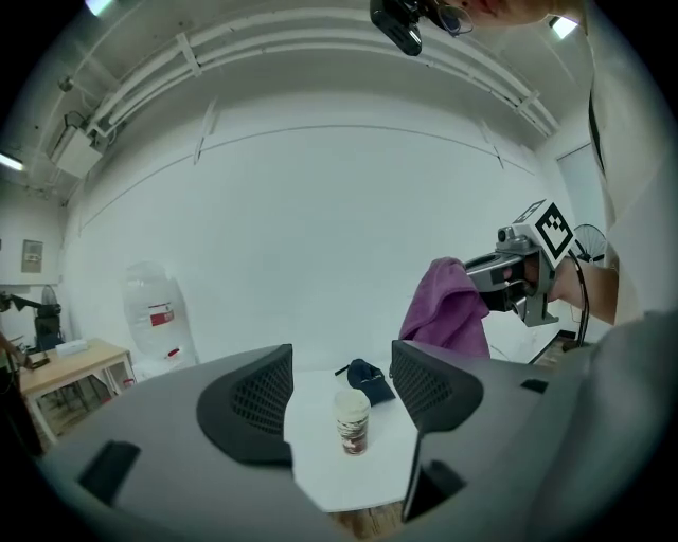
[INFO] range to the spot at (444, 235): 847 mm
[INFO] distance camera to the spot at (431, 188): 858 mm
[INFO] the spot at (459, 139) camera range: 937 mm
